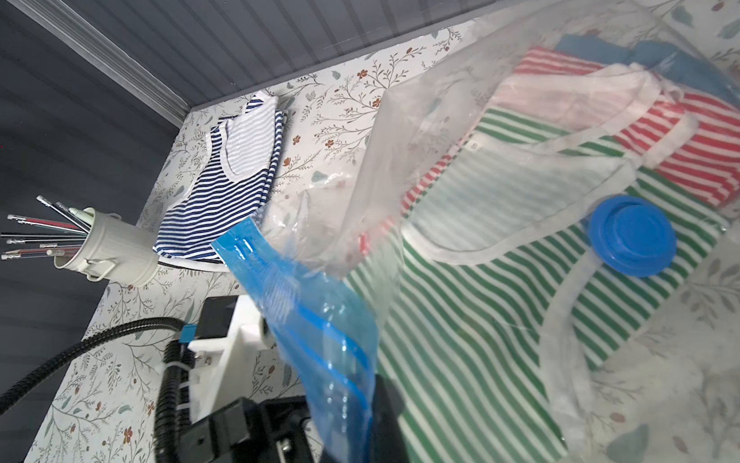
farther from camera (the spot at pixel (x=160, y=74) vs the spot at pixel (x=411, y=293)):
the spot at pixel (x=160, y=74)
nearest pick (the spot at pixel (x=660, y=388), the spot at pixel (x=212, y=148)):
the spot at pixel (x=660, y=388)
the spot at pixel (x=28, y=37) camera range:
54.6 cm
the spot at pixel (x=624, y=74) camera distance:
23.6 cm
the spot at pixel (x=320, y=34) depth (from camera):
52.8 cm
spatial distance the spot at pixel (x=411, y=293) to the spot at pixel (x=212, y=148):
50.4 cm
